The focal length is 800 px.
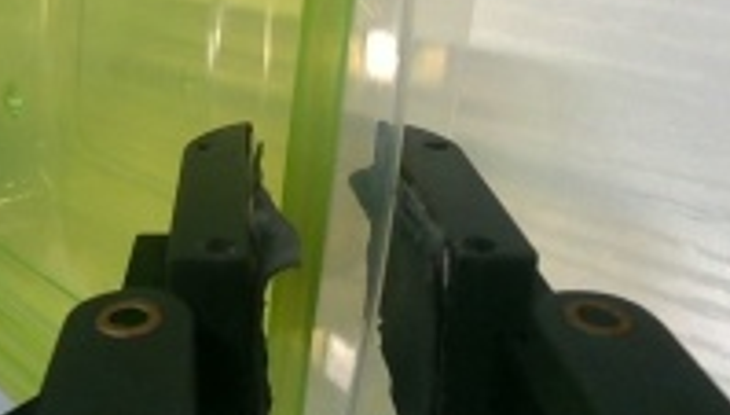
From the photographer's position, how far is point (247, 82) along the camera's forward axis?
15.2cm

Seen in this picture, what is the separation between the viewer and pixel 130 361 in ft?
0.205

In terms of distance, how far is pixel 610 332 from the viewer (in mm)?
71

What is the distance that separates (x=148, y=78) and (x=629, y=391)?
0.419 feet

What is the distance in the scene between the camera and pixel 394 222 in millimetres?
91

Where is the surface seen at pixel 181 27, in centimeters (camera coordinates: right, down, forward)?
(-3.8, -3.7, 15.8)

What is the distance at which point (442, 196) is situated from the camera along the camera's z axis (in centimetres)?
8.5

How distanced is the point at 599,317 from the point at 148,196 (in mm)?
118

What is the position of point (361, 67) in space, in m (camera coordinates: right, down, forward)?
(-0.001, -0.015, 0.084)

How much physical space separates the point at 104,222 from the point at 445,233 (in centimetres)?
12.1

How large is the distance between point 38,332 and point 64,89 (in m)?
0.055

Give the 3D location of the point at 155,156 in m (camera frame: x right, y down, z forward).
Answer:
(-0.045, -0.011, 0.168)

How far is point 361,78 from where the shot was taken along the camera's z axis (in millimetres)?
84

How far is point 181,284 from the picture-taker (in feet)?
0.238

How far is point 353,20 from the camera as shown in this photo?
8.1 cm

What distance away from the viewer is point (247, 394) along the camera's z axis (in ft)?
0.251
